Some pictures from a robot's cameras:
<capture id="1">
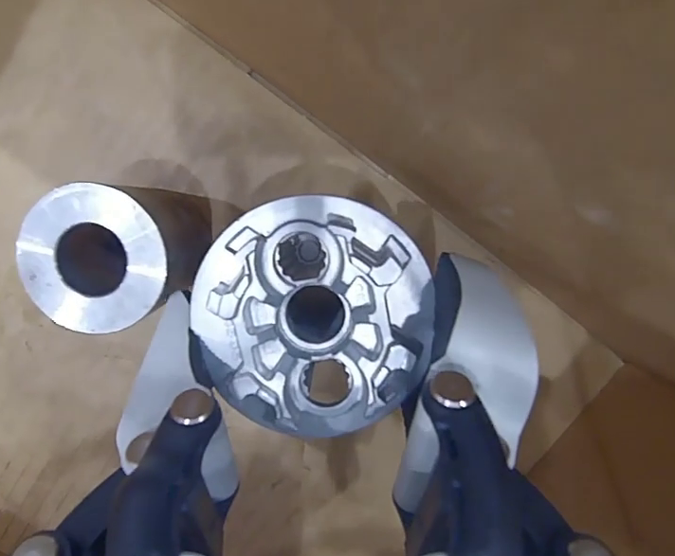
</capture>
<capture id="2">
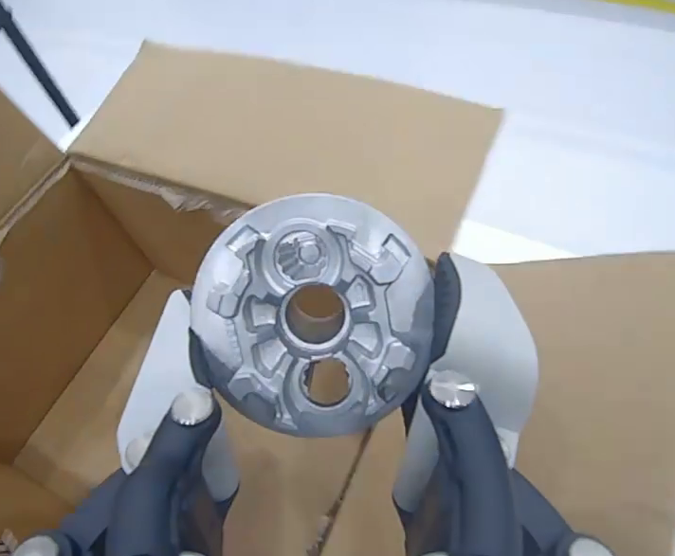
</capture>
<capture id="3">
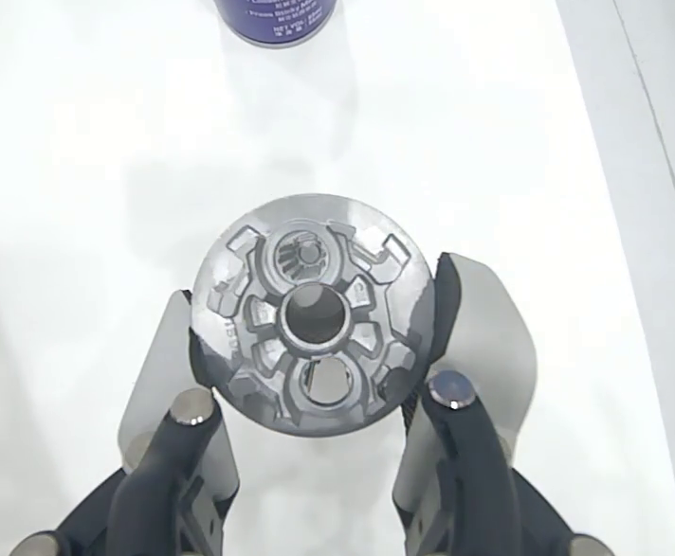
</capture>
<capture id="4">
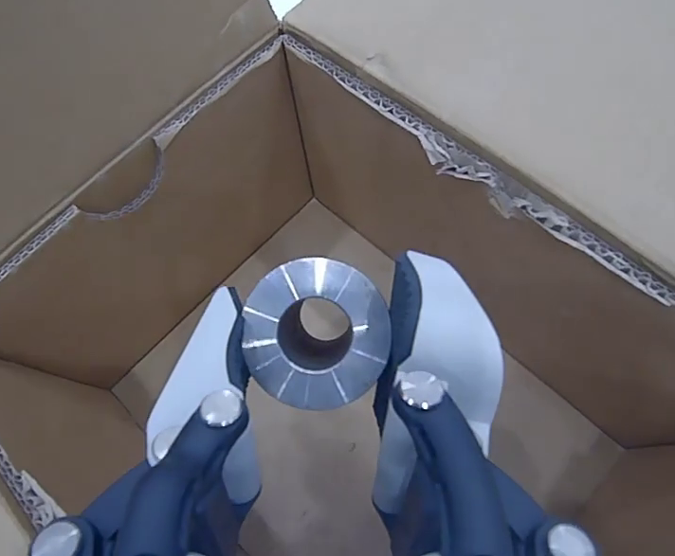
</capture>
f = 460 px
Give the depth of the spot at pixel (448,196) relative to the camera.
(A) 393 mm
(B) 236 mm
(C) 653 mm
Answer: (B) 236 mm
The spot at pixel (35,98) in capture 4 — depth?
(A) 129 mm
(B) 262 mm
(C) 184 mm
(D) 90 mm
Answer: (C) 184 mm
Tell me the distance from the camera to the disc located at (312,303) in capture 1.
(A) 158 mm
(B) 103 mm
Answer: (B) 103 mm
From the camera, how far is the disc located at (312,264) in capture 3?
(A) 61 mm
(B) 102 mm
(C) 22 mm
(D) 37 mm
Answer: (B) 102 mm
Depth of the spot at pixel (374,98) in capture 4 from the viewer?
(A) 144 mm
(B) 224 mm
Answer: (B) 224 mm
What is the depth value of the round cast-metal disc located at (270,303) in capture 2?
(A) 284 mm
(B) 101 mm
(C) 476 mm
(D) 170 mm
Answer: (B) 101 mm
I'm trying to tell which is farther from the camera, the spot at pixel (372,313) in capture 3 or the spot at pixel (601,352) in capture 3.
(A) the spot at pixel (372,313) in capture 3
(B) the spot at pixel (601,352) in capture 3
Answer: (B) the spot at pixel (601,352) in capture 3
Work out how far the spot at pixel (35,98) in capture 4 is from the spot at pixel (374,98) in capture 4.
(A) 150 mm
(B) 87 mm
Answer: (A) 150 mm
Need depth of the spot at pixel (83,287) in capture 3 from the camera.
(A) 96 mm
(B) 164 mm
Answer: (B) 164 mm
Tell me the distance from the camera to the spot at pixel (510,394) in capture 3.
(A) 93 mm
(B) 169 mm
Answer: (A) 93 mm
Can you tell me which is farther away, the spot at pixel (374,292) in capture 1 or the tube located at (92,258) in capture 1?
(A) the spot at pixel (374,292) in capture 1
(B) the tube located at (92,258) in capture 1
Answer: (B) the tube located at (92,258) in capture 1
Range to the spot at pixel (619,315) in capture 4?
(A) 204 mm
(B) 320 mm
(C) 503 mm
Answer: (A) 204 mm
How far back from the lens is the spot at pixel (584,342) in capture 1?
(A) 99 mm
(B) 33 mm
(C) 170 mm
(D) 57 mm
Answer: (C) 170 mm
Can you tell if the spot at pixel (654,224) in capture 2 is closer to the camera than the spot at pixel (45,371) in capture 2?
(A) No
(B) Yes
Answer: (A) No
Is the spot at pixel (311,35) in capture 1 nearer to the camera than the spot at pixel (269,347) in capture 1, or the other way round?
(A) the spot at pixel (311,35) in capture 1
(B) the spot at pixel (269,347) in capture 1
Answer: (A) the spot at pixel (311,35) in capture 1
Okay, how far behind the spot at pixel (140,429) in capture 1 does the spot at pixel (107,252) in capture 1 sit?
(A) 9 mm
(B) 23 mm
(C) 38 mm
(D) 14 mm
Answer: (C) 38 mm
